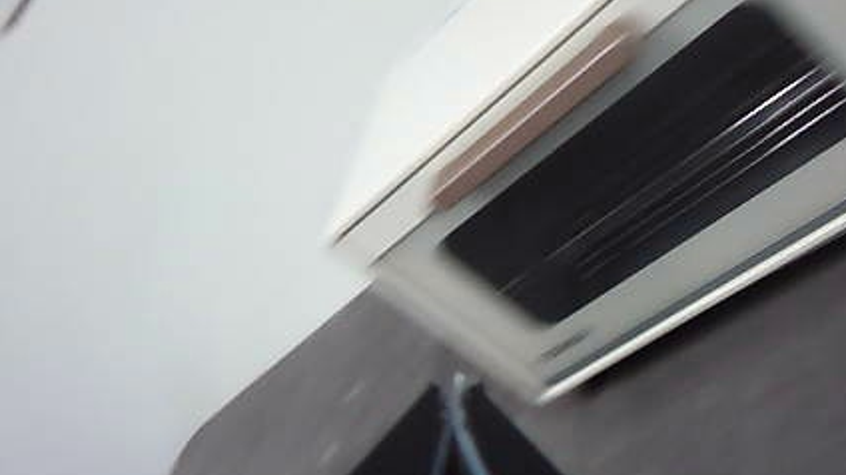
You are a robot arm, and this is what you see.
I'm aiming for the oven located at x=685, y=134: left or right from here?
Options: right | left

right

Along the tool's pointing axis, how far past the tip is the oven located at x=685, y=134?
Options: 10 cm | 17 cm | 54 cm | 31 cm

31 cm

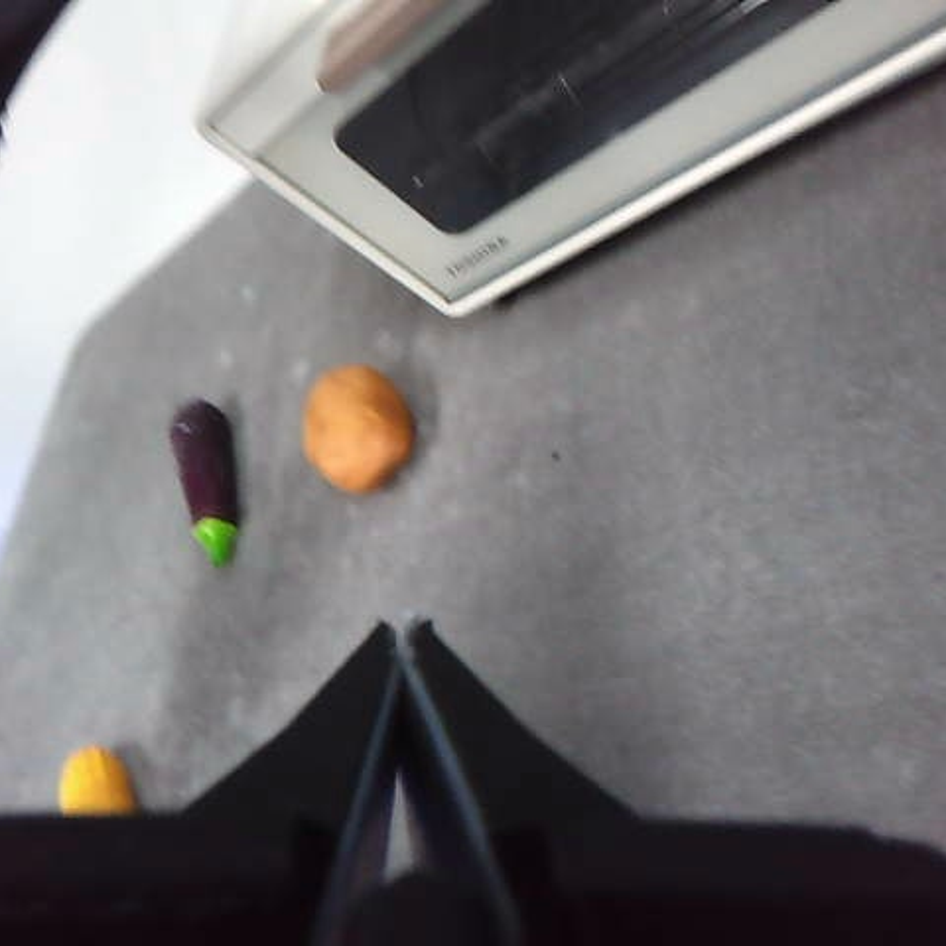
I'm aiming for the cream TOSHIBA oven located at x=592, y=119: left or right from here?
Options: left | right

right

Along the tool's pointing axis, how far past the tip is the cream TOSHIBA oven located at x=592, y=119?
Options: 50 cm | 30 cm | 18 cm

30 cm

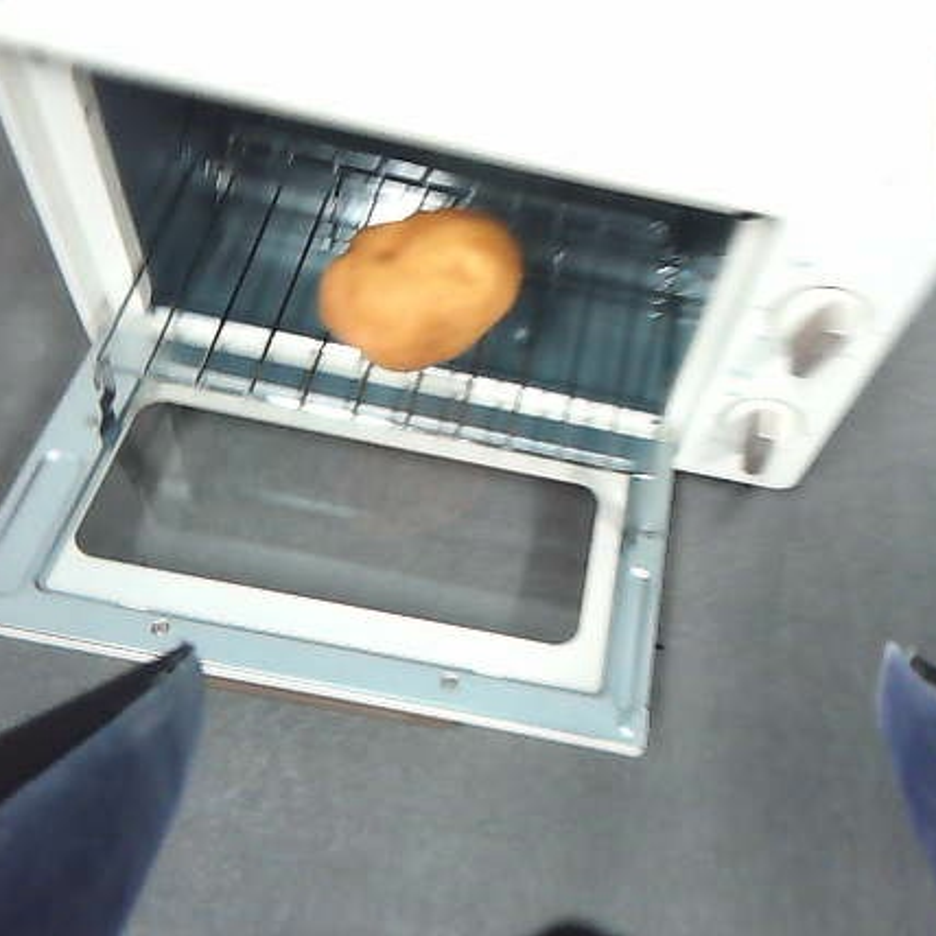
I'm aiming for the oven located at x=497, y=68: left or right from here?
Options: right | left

left

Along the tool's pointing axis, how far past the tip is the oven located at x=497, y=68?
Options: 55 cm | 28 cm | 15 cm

28 cm

